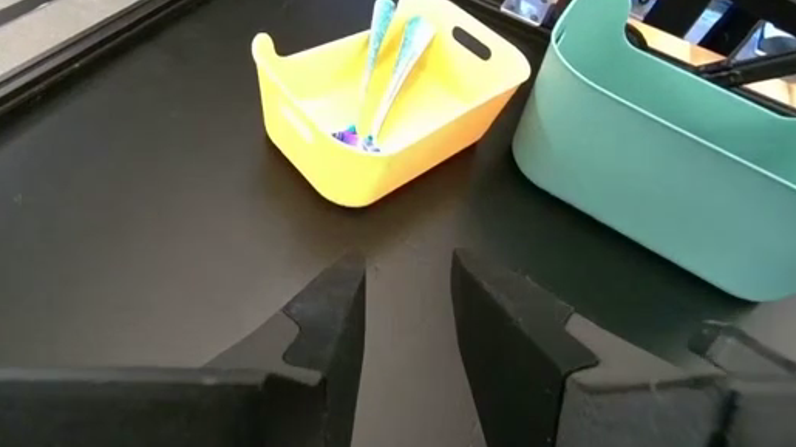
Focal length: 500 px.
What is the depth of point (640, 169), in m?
0.352
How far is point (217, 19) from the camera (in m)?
0.492
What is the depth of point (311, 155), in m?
0.340
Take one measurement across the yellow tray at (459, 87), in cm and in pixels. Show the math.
Real span ≈ 21.2 cm
Edge pixels: (268, 132), (524, 58)
Apparent span = √((524 - 268)² + (132 - 58)²) = 266 px
